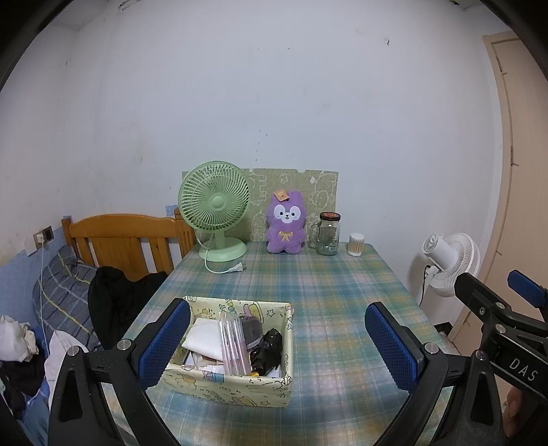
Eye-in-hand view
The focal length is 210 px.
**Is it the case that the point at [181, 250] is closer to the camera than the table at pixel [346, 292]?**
no

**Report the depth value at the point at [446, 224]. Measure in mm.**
It's 794 millimetres away.

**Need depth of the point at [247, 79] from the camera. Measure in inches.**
Its depth is about 23.6 inches.

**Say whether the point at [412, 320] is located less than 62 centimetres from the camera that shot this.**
yes

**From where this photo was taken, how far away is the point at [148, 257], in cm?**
Its depth is about 87.4 centimetres.

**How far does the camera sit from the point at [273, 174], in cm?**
Approximately 74.5 centimetres.

